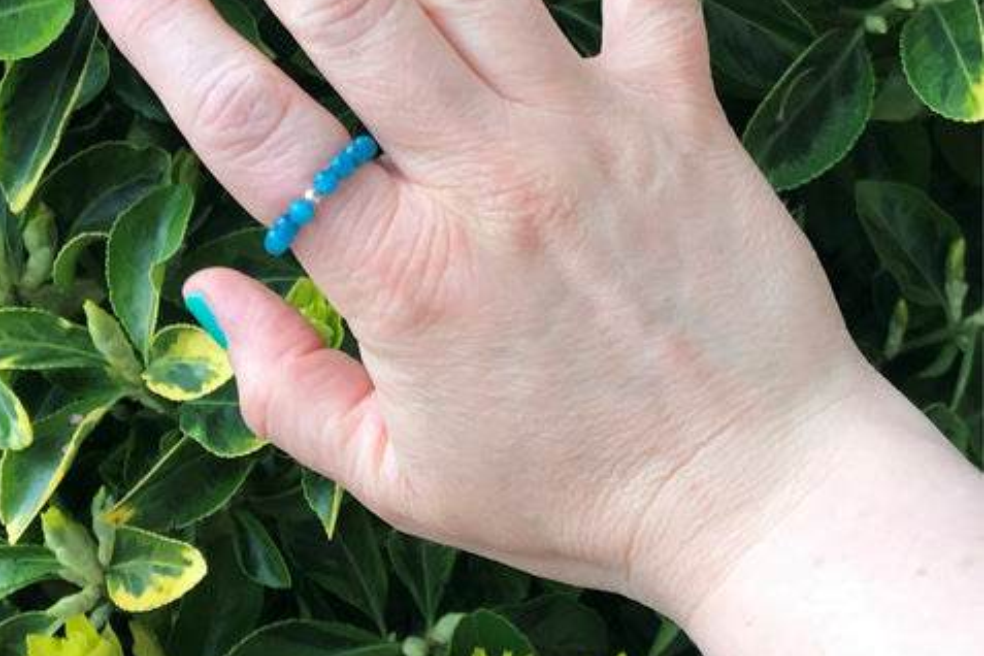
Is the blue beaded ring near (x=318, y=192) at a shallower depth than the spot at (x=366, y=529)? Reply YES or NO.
YES
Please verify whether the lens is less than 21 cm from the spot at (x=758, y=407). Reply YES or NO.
NO
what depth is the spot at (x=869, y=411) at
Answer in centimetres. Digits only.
38.4
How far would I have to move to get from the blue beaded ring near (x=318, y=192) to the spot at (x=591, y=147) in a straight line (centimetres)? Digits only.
5.7
